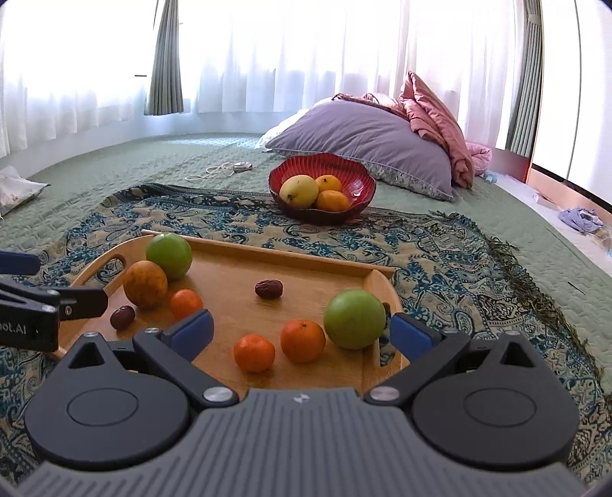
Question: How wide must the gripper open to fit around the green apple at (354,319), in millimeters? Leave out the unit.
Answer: 57

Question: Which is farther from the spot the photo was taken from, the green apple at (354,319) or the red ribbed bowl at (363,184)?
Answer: red ribbed bowl

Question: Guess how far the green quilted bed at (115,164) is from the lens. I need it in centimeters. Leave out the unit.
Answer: 92.5

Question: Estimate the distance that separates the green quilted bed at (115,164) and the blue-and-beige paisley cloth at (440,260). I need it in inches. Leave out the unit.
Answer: 44.8

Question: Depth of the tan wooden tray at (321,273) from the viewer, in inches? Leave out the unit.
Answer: 14.8

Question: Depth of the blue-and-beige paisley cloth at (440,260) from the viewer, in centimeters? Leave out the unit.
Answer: 44.1

